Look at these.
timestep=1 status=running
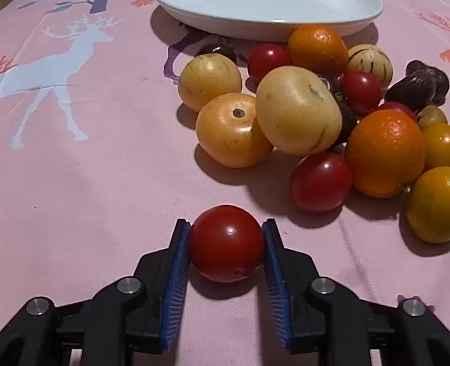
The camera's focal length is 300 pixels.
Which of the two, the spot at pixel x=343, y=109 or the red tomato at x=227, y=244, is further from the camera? The spot at pixel x=343, y=109
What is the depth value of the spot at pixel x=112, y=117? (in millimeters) 196 millimetres
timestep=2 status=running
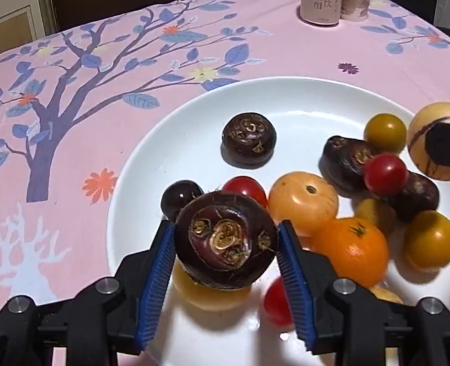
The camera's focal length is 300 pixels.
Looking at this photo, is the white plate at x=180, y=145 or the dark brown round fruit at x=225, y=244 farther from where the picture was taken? The white plate
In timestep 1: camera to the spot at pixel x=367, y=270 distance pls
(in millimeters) 126 millimetres
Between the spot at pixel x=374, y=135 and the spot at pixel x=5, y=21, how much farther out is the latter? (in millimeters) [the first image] 221 millimetres
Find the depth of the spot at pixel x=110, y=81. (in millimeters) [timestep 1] 224 millimetres
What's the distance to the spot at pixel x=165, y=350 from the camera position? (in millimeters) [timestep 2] 126 millimetres
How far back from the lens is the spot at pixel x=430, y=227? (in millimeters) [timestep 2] 148 millimetres
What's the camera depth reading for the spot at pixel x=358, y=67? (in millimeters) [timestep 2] 327 millimetres
